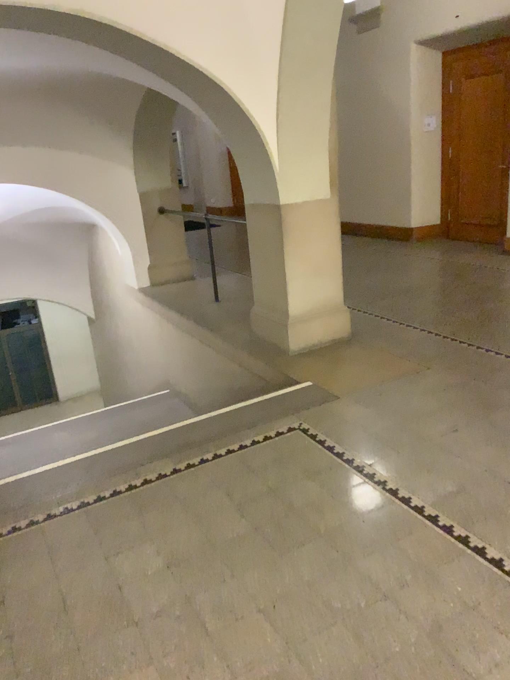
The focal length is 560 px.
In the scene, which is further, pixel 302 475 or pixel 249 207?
pixel 249 207

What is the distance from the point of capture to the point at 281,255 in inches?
166

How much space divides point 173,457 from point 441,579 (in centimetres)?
150

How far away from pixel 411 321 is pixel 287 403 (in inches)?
69.7

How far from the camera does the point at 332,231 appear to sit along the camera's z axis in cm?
437

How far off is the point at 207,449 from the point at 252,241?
6.58ft

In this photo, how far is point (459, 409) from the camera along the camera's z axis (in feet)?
10.7

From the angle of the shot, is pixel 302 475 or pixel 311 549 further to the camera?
pixel 302 475

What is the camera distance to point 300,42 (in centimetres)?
367

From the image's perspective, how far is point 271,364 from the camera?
435 cm

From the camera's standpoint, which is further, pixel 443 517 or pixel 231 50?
pixel 231 50

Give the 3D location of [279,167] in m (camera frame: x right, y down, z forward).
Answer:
(0.18, -1.17, 4.01)

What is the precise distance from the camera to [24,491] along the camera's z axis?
2.84 meters

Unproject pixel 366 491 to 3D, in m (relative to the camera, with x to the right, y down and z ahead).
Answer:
(0.52, 0.73, 2.59)

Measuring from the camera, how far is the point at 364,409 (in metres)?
3.39

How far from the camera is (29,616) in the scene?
2068mm

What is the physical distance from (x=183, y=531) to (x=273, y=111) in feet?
9.12

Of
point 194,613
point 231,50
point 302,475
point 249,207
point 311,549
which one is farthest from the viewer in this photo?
point 249,207

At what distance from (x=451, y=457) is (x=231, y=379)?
7.79ft

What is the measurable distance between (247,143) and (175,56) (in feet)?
2.60

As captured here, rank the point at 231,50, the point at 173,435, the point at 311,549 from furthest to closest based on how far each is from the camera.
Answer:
1. the point at 231,50
2. the point at 173,435
3. the point at 311,549

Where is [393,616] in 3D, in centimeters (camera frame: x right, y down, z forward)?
(47, 96, 191)

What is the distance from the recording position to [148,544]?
94.3 inches
